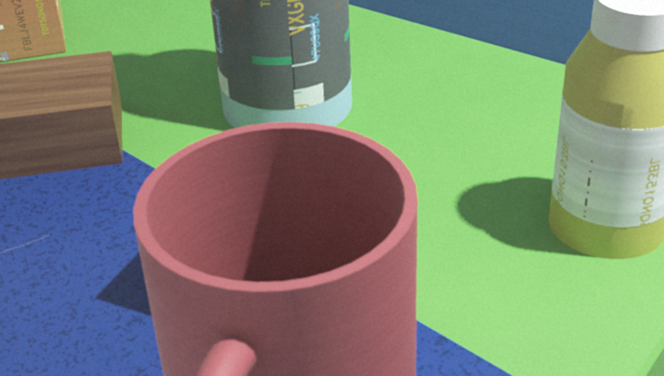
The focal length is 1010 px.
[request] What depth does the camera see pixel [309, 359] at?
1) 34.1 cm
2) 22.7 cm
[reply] 2) 22.7 cm
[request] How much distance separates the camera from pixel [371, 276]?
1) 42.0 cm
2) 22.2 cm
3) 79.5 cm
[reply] 2) 22.2 cm
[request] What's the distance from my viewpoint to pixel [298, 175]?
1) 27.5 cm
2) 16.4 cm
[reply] 1) 27.5 cm
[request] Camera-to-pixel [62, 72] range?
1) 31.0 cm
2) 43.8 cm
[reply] 2) 43.8 cm
